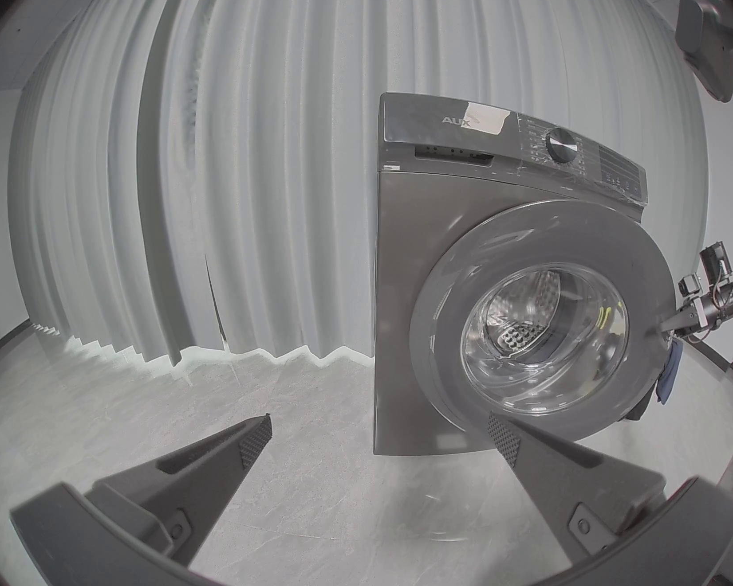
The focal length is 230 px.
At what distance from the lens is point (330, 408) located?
769mm

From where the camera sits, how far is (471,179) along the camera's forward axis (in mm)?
309

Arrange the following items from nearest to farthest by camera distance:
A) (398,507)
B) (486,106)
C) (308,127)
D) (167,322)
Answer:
(486,106)
(398,507)
(308,127)
(167,322)

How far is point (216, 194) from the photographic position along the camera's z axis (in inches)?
30.19

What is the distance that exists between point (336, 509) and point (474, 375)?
0.485 meters

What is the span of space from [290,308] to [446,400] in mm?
735

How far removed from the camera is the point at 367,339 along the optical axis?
0.944 m

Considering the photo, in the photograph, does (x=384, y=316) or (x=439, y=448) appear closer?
(x=384, y=316)

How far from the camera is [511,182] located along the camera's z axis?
0.303 meters

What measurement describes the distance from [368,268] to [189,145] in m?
0.864

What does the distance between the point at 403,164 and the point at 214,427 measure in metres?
0.941

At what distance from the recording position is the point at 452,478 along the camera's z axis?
0.505 meters

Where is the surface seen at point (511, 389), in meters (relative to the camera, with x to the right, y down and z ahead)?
(0.344, 0.228, 0.461)

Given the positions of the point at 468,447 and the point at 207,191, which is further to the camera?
the point at 207,191

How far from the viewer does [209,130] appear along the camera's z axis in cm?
67.2

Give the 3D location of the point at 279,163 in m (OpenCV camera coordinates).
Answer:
(-0.322, -0.482, 0.764)

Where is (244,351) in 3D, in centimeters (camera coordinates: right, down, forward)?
(-59.1, 27.9, 101.8)

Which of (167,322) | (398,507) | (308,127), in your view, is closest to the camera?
(398,507)

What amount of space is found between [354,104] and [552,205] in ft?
2.436

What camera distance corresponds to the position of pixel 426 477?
1.708ft

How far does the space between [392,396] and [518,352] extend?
1.086ft

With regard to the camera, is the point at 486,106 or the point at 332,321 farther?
the point at 332,321

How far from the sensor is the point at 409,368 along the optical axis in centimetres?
44.3
